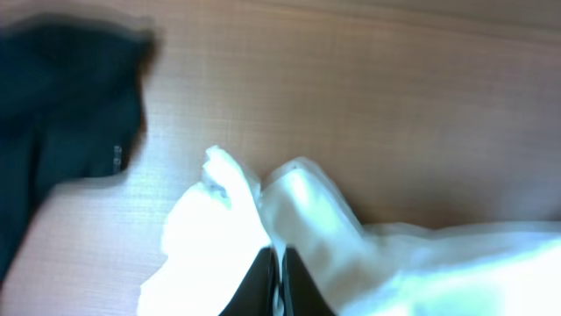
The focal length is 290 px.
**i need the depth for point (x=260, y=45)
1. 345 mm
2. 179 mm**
1. 345 mm

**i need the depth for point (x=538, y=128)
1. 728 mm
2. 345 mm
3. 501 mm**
2. 345 mm

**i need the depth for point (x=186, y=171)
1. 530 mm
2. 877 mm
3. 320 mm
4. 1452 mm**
3. 320 mm

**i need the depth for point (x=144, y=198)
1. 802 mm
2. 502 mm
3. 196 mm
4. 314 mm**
4. 314 mm

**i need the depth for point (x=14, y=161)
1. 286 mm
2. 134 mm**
1. 286 mm

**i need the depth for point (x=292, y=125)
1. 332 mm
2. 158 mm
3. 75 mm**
1. 332 mm

